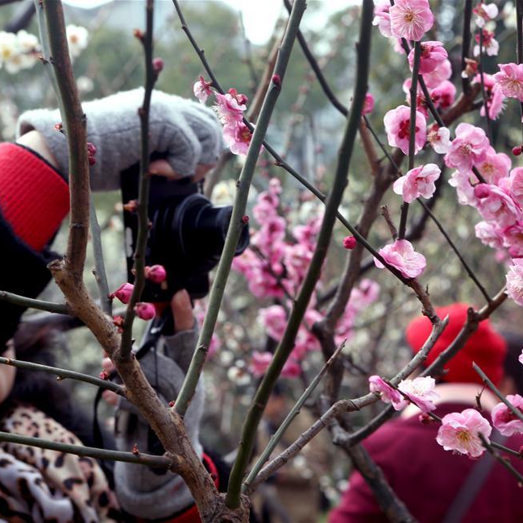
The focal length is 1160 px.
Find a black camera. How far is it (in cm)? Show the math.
Pixel: (177, 234)
Opposite edges: (151, 158), (203, 295)
Apparent span = √((203 − 151)² + (295 − 158)²) = 147 px
Real span ≈ 13.0 cm
Distance from the camera = focal length × real span / apparent span = 1160 × 13.0 / 147 = 102.6 cm
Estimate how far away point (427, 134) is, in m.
0.947
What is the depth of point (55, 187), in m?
1.054
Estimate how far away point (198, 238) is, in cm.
101.3
